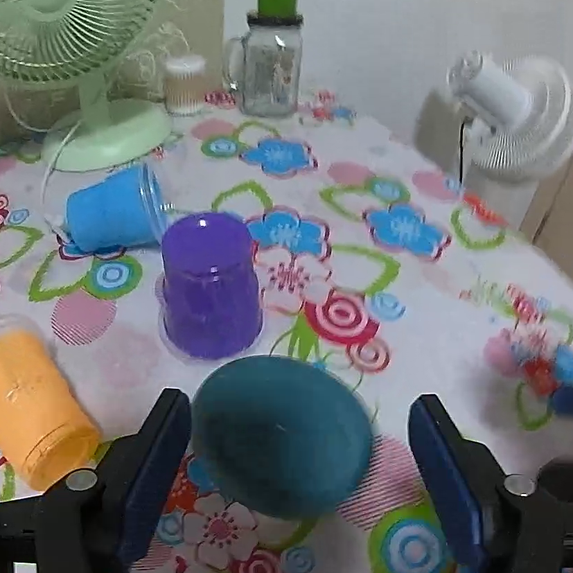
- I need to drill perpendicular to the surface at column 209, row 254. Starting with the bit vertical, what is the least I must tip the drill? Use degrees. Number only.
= 8
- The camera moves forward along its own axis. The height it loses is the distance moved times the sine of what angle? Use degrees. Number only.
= 46
